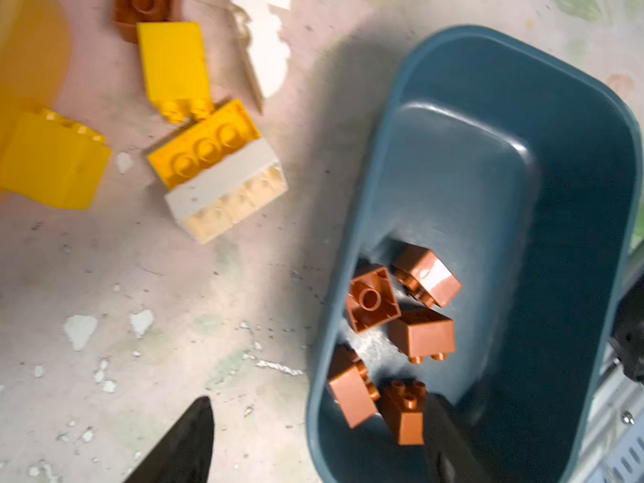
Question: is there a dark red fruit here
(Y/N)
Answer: N

